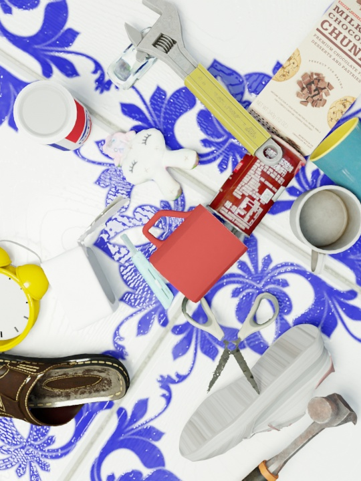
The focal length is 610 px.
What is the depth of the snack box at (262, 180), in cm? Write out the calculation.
Edges: (287, 143), (224, 224)
Actual size across the line of sight: about 13.1 cm
Size in the image = sqrt((287 - 224)^2 + (224 - 143)^2) = 103 px
Depth = focal length * actual size / size in the image = 610 * 13.1 / 103 = 77.6 cm
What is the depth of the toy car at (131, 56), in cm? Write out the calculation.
Edges: (150, 27), (119, 89)
Actual size across the line of sight: about 8.9 cm
Size in the image = sqrt((150 - 119)^2 + (89 - 27)^2) = 69 px
Depth = focal length * actual size / size in the image = 610 * 8.9 / 69 = 78.7 cm
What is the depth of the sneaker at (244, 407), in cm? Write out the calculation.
Edges: (182, 455), (323, 339)
Actual size across the line of sight: about 23.6 cm
Size in the image = sqrt((323 - 182)^2 + (455 - 339)^2) = 183 px
Depth = focal length * actual size / size in the image = 610 * 23.6 / 183 = 78.7 cm
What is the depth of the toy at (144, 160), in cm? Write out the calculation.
Edges: (102, 148), (182, 192)
Actual size across the line of sight: about 11.7 cm
Size in the image = sqrt((182 - 102)^2 + (192 - 148)^2) = 91 px
Depth = focal length * actual size / size in the image = 610 * 11.7 / 91 = 78.4 cm
